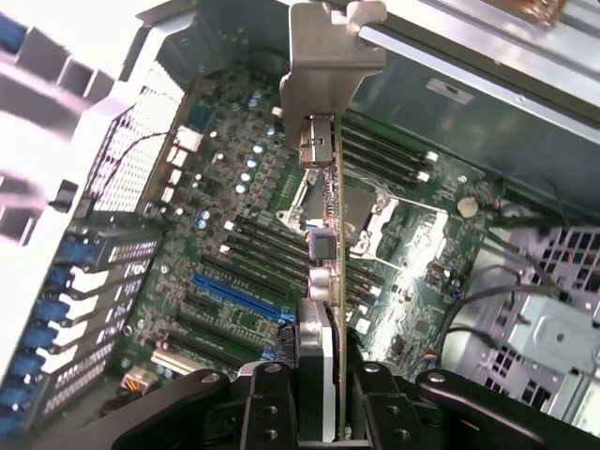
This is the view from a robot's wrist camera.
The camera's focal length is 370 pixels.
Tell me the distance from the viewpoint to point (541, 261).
14.1 in
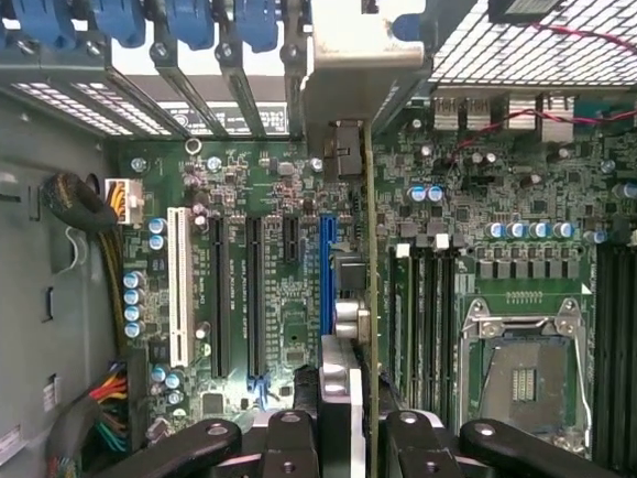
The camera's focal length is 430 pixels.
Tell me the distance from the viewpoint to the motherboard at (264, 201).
9.6 in
